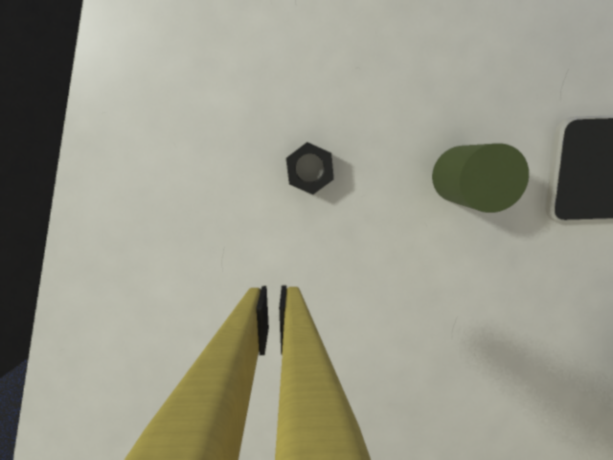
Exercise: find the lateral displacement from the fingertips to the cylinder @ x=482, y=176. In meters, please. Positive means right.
0.123
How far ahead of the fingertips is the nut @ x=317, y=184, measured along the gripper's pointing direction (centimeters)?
12.2
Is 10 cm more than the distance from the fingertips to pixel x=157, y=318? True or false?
False
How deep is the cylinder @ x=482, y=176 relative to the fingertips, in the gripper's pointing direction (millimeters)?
91
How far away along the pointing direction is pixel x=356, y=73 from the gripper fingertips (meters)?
0.142
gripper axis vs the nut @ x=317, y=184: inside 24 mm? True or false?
False
